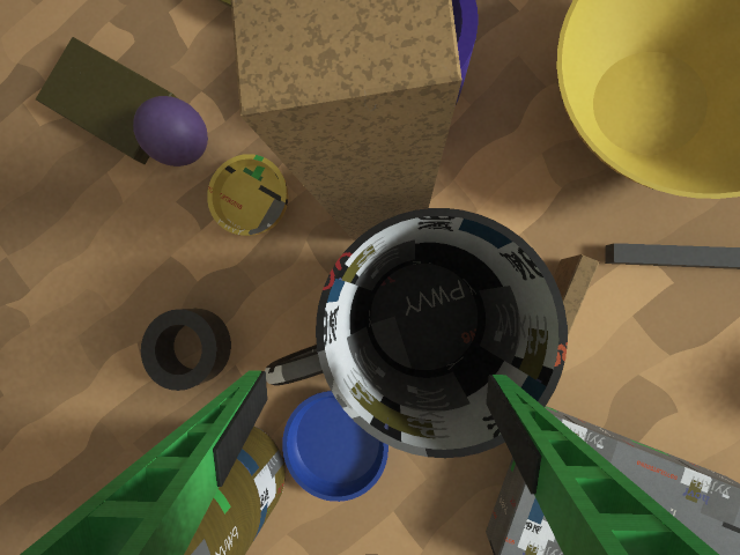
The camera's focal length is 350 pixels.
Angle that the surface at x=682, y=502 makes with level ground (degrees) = 0
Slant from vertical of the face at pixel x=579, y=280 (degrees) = 89
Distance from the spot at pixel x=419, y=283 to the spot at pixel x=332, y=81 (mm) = 169
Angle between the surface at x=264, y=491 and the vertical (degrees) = 0
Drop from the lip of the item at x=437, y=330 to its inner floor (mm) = 100
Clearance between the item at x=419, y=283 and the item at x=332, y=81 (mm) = 10
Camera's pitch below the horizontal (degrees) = 83
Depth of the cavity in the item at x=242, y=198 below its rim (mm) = 8
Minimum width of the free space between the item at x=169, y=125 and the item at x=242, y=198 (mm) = 14
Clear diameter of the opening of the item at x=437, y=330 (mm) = 86
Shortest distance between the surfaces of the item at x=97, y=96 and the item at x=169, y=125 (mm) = 4
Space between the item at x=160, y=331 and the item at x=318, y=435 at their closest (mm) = 57
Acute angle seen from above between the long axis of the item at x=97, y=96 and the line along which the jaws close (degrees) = 30
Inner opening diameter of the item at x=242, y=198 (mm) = 49
